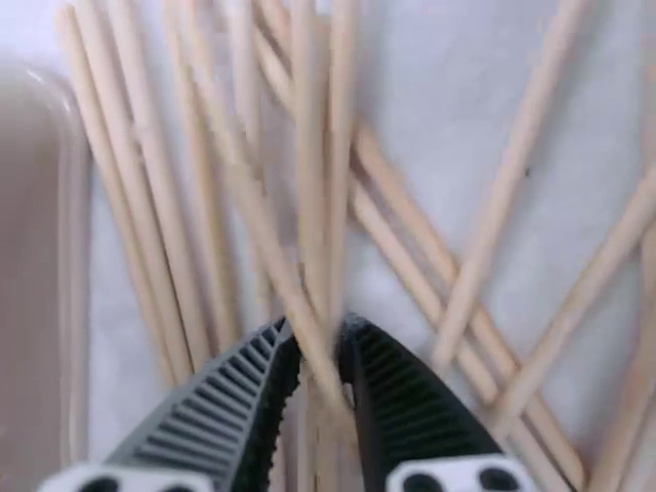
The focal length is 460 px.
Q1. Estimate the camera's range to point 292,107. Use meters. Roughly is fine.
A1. The camera is 0.11 meters from point 292,107.

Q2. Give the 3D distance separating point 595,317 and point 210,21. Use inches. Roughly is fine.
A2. roughly 5 inches

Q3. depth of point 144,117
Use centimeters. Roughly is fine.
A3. Roughly 11 centimeters from the viewpoint.

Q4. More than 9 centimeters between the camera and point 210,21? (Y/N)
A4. Y

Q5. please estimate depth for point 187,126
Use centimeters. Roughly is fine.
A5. Point 187,126 sits about 11 centimeters away.

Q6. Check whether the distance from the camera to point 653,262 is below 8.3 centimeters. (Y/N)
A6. N

